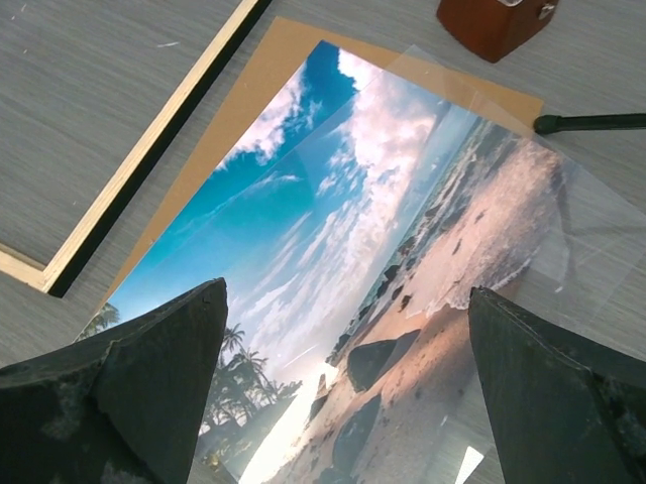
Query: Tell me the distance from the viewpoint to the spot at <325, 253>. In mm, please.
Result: 395 mm
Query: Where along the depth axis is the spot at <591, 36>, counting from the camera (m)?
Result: 0.460 m
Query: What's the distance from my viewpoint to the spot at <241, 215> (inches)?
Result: 16.3 in
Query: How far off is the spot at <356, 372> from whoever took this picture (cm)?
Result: 35.7 cm
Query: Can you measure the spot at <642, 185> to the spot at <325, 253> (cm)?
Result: 31.1 cm
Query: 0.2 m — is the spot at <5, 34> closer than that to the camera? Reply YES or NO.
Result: NO
